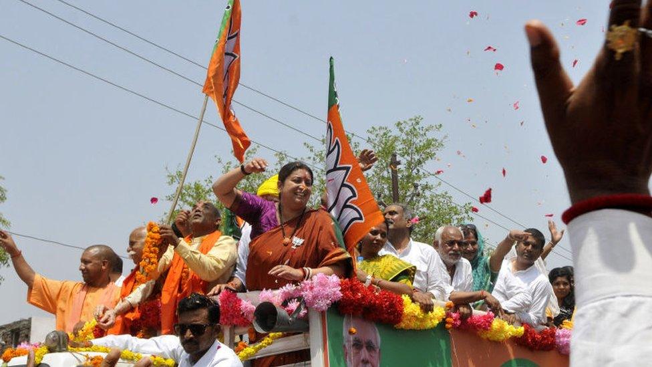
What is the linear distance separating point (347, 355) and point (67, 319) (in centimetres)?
298

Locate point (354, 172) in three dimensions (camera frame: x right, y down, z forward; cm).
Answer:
(21, -8, 648)

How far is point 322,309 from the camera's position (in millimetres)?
5215

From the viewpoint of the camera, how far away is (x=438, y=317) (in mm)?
6133

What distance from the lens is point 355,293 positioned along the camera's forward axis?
17.8 ft

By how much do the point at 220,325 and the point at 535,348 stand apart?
9.30 ft

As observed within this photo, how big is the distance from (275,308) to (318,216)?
109cm

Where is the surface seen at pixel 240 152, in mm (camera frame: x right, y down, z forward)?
(-759, -277, 7621)

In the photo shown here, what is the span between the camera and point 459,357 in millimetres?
6406

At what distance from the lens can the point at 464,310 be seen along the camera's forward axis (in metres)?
6.46

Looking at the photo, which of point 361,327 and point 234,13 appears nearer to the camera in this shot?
point 361,327

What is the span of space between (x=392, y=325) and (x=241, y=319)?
3.34ft

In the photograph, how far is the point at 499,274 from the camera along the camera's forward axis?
26.2 ft

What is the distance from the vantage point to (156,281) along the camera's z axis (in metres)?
7.03

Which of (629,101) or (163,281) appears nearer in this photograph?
(629,101)

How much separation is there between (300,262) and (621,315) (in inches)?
165

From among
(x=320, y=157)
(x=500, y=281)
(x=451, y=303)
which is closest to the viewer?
(x=451, y=303)

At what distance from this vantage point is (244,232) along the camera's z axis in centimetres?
648

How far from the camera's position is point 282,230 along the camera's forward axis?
5941mm

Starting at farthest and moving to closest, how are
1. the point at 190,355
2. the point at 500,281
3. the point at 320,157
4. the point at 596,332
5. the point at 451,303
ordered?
the point at 320,157
the point at 500,281
the point at 451,303
the point at 190,355
the point at 596,332

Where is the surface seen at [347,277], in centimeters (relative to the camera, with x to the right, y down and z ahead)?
(14, 62, 576)

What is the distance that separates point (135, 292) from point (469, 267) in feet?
9.92

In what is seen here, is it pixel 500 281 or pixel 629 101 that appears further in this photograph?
pixel 500 281
